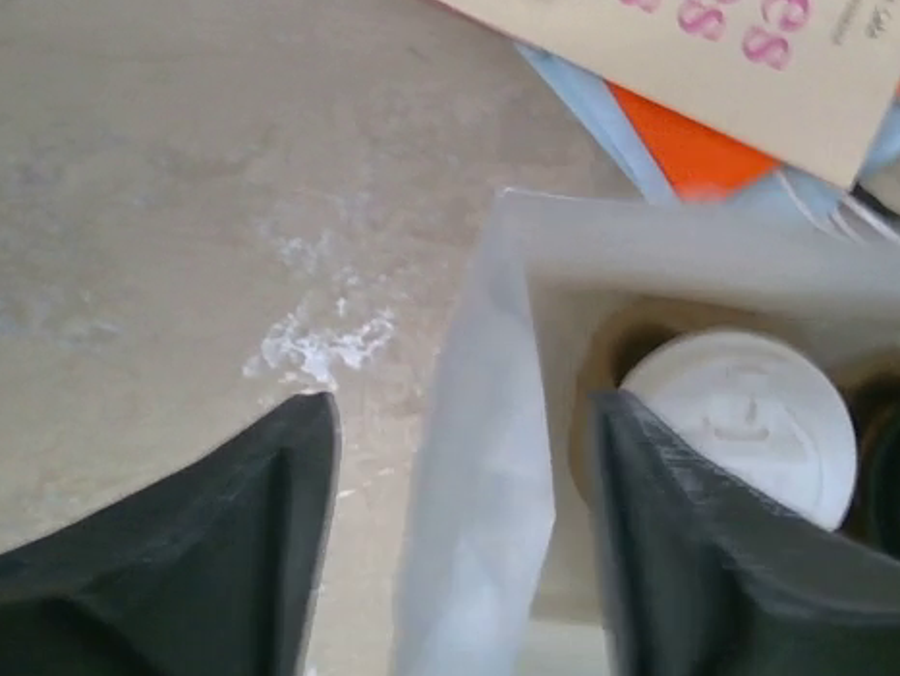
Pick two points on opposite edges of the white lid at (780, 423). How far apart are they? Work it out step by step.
True size ≈ 7.9 cm
Edge pixels: (663, 346), (855, 473)
Size in pixels = √((855 - 663)² + (473 - 346)²) = 230 px
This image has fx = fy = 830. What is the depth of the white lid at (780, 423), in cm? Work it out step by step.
Depth = focal length × true size / size in pixels = 830 × 7.9 / 230 = 28.5 cm
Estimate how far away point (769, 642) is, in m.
0.065
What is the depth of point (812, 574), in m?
0.069
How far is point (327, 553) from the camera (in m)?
0.408
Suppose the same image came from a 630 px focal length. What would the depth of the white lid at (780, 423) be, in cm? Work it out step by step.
Depth = focal length × true size / size in pixels = 630 × 7.9 / 230 = 21.6 cm
